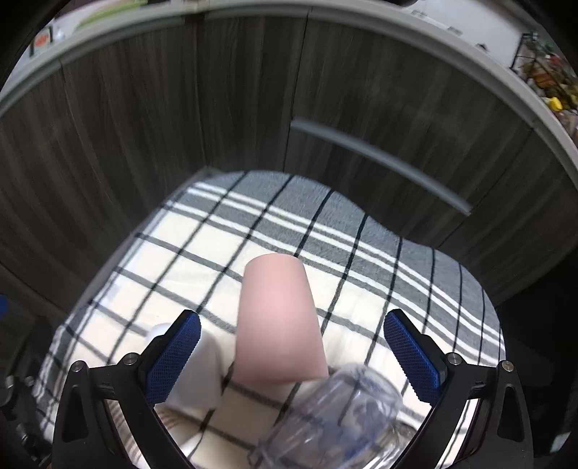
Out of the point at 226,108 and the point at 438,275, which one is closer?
the point at 438,275

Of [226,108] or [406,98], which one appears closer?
[406,98]

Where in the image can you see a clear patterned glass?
[335, 418]

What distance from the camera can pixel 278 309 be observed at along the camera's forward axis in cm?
15.9

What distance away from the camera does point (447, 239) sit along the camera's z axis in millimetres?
600

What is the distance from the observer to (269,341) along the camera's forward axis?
143 millimetres

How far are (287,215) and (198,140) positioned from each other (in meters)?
0.727

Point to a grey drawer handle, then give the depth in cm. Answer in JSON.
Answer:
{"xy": [383, 158], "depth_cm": 53.1}

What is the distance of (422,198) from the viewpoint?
551 millimetres

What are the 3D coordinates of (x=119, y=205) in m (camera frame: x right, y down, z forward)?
(-0.574, -0.141, 0.561)

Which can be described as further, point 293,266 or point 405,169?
point 405,169

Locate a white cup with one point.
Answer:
(202, 371)

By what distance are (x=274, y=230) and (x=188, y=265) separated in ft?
0.372

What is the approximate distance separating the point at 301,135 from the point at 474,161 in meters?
0.492

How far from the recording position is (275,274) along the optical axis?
0.592 ft

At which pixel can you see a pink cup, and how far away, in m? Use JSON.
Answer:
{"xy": [276, 321], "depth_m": 0.152}

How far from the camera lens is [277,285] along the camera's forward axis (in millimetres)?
173

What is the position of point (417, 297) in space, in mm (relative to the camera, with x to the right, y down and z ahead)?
(160, 64, 250)

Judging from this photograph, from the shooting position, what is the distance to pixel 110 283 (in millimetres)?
203

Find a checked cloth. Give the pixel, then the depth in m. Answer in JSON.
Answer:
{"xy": [187, 249], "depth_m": 0.245}

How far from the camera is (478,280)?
621 mm

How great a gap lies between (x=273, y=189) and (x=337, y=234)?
11.4cm
